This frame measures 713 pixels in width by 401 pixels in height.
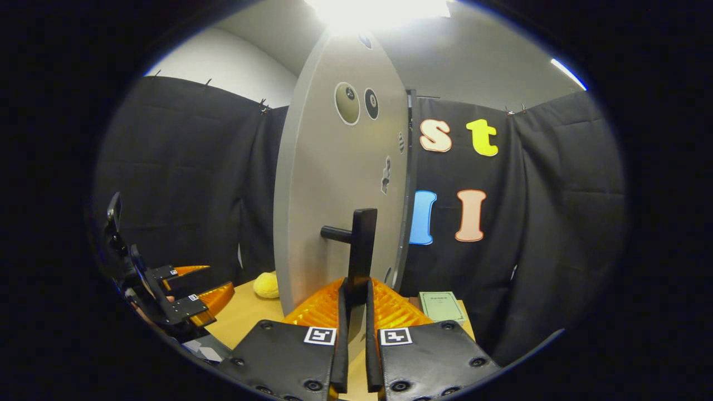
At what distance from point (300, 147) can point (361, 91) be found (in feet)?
0.408

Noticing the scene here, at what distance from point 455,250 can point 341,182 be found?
0.814 metres

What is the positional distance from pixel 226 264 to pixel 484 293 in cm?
135.3

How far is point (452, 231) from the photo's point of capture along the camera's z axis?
2.439 feet

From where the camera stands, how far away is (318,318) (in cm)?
7.9

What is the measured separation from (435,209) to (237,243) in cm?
100.6

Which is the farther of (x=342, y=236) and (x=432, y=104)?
(x=432, y=104)

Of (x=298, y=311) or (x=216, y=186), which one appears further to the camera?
(x=216, y=186)

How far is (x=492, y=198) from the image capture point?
2.272ft

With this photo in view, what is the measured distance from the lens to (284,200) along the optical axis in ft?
0.323

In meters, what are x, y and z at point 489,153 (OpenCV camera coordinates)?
(0.700, -0.306, 0.705)

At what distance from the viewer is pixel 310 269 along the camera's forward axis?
4.60 inches

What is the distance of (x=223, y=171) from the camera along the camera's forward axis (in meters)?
0.658

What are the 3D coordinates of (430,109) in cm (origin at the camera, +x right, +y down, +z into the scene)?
(42.4, -61.7, 81.2)

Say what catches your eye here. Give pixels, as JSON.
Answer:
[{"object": "pale grey sticker-dotted door", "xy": [334, 184]}]

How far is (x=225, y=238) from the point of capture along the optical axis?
66.8 cm

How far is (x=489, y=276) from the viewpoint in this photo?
0.655m

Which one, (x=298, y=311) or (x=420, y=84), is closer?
(x=298, y=311)
